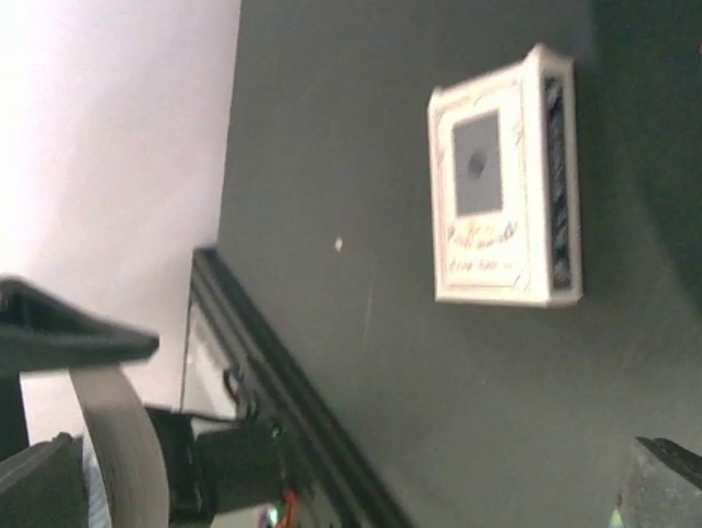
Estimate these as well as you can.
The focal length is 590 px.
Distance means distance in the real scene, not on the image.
measured distance the point at (523,283) to the point at (325,214) ... 20.2 cm
direct distance the point at (438,116)–the point at (580,227) ... 8.1 cm
the point at (415,495) distance from lens ... 32.1 cm
Distance (the point at (403,238), the point at (99,474)) ... 19.9 cm
